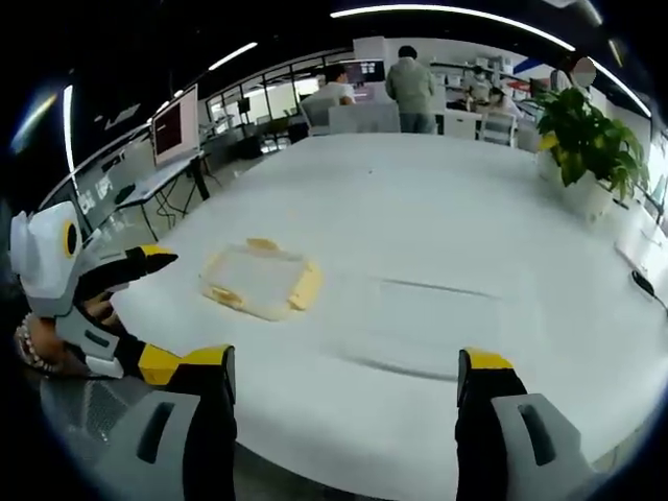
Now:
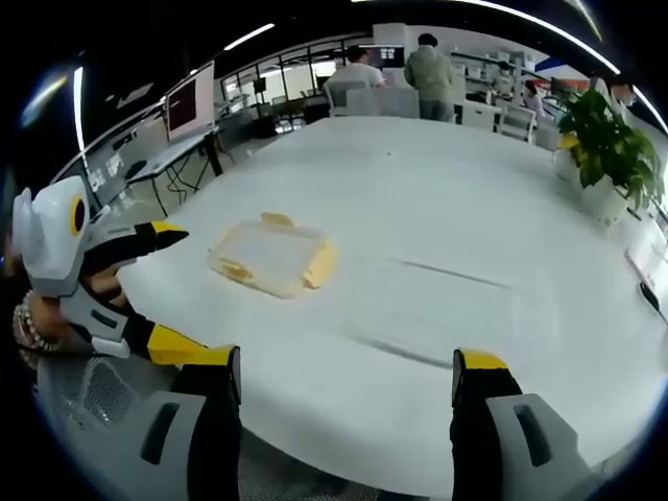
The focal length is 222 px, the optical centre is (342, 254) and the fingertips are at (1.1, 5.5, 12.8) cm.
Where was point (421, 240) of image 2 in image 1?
[402, 257]
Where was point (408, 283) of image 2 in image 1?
[392, 300]
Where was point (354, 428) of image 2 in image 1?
[352, 441]
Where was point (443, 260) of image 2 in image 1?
[424, 275]
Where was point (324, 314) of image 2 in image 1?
[311, 335]
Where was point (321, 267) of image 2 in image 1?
[307, 290]
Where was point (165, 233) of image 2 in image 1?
[155, 256]
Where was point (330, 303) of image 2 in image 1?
[317, 324]
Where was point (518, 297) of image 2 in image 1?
[502, 305]
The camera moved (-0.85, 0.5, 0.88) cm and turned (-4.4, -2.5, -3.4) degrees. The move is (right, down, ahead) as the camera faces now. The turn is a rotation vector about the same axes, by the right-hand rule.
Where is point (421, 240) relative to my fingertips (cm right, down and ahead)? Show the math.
Same point in image 1: (402, 257)
Lens distortion: small
Without the rotation = (402, 257) rotated by (4.4, 2.5, 3.4) degrees = (413, 244)
Disparity in x = 413 − 421 = -8 px, too small to triangulate
Estimated depth ≈ 28.4 cm
Right of the camera ≈ 10.6 cm
Down from the camera ≈ -1.9 cm
Offset = (right, down, depth) − fingertips = (10.6, -1.9, 28.4) − (1.1, 5.5, 12.8) = (9.5, -7.4, 15.6) cm
Between the fingers? no
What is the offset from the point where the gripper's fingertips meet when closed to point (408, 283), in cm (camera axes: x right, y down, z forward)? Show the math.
Same point in image 1: (392, 300)
Lens distortion: small
Without the rotation = (392, 300) rotated by (4.4, 2.5, 3.4) degrees = (399, 286)
Disparity in x = 399 − 408 = -9 px, too small to triangulate
Estimated depth ≈ 23.8 cm
Right of the camera ≈ 7.4 cm
Down from the camera ≈ 3.2 cm
Offset = (right, down, depth) − fingertips = (7.4, 3.2, 23.8) − (1.1, 5.5, 12.8) = (6.3, -2.3, 11.0) cm
Between the fingers? no
